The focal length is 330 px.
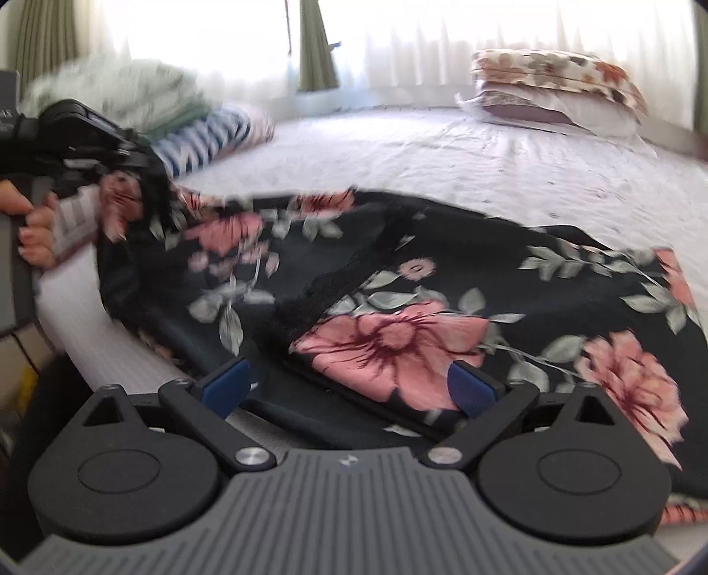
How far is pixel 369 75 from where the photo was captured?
156.7cm

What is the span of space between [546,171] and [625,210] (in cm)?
18.0

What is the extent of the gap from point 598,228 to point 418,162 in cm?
33.1

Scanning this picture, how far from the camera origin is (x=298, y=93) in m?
1.670

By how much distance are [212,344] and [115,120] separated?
74.7cm

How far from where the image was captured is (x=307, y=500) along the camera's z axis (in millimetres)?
45

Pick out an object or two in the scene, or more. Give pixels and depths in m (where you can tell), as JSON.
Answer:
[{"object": "pants", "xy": [398, 283], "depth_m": 0.233}, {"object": "bed", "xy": [487, 151]}]

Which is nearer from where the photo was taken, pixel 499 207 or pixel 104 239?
pixel 104 239

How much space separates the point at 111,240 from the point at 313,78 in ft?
5.548

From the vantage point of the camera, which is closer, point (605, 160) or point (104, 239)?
point (104, 239)

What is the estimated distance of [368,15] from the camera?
4.420 feet

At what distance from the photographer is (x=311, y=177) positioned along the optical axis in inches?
20.56

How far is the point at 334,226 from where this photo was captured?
0.295 m

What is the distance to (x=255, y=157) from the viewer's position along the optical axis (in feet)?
2.506

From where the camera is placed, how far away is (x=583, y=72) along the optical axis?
772 mm

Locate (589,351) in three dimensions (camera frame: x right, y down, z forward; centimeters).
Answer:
(14.2, 4.1, 15.7)

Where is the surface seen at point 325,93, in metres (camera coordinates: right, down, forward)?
(-0.145, -1.115, 1.735)

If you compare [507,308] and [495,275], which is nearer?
[507,308]
